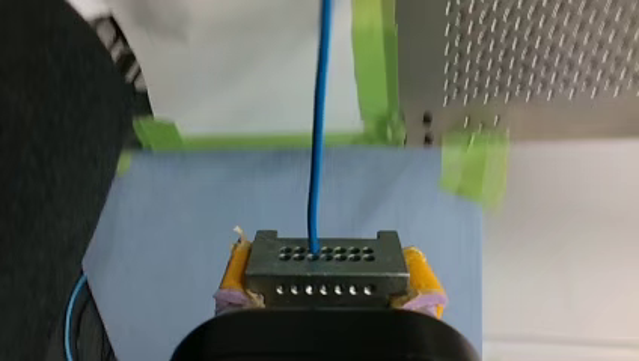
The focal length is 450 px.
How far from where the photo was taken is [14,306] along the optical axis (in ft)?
1.352

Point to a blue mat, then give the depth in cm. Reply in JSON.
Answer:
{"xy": [288, 197], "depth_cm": 70.1}

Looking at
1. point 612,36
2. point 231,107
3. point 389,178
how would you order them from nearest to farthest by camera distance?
point 612,36
point 231,107
point 389,178

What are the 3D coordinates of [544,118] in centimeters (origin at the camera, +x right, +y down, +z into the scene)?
(23.4, -7.9, 47.9)

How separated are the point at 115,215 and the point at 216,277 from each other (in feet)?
0.608

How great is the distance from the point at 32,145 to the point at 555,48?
0.495 meters

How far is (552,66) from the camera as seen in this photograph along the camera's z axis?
0.432 meters

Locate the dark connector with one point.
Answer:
(327, 266)

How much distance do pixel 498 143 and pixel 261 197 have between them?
1.156 feet

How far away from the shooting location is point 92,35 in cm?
50.1

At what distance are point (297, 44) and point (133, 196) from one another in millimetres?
388

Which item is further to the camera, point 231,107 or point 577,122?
point 231,107

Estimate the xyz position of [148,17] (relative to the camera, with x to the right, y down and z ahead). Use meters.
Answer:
(-0.183, -0.187, 0.483)

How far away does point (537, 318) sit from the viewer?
83.5cm

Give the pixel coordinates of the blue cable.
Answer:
(321, 113)

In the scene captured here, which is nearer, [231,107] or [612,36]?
[612,36]

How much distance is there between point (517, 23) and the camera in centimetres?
40.5

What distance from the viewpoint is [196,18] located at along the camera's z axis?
1.518ft

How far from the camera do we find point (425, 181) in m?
0.687

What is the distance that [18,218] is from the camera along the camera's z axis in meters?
0.416
